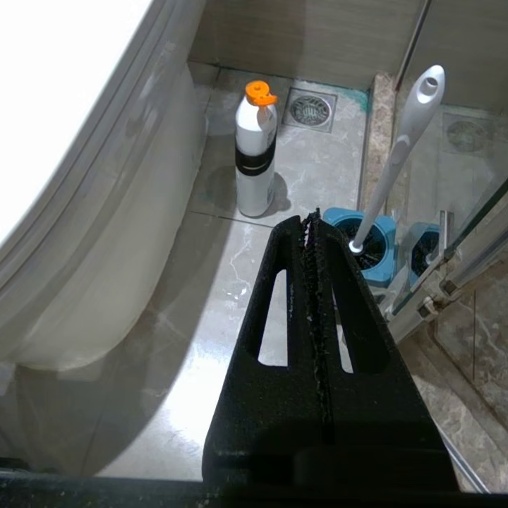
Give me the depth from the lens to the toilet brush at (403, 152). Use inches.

~16.6 in

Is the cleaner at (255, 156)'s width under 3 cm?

no

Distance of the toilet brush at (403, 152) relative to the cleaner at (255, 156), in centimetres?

~25.7 cm

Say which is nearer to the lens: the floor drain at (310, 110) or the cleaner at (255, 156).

the cleaner

